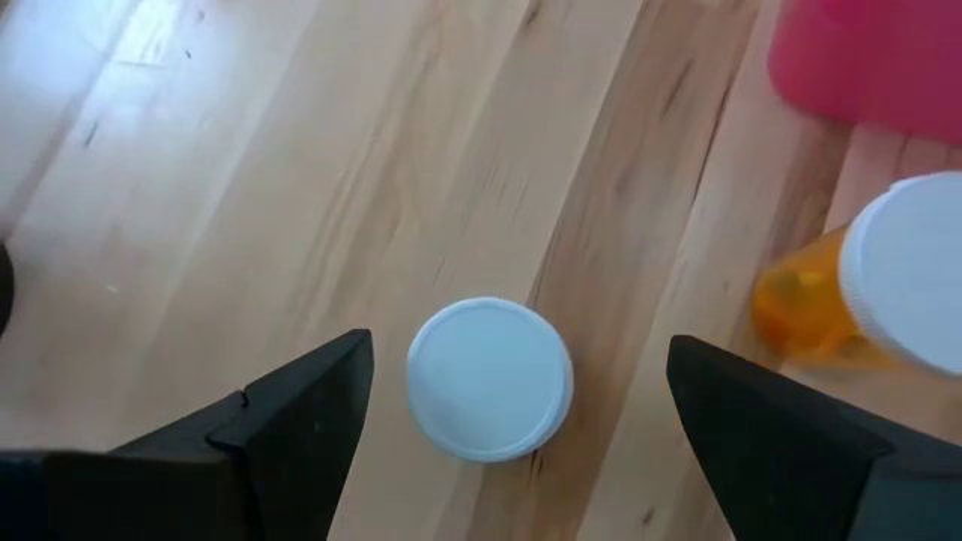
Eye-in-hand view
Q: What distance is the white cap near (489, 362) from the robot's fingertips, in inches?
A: Approximately 0.4 in.
